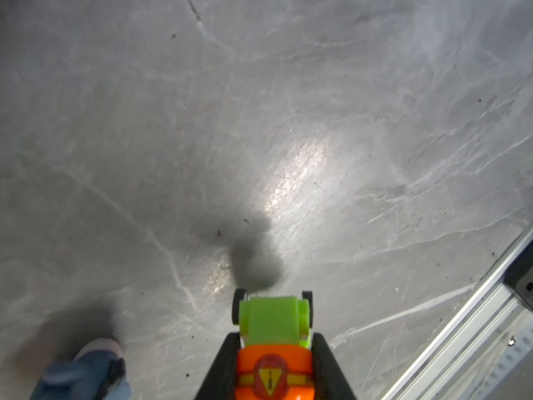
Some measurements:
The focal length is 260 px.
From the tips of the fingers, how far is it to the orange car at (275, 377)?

0.8 inches

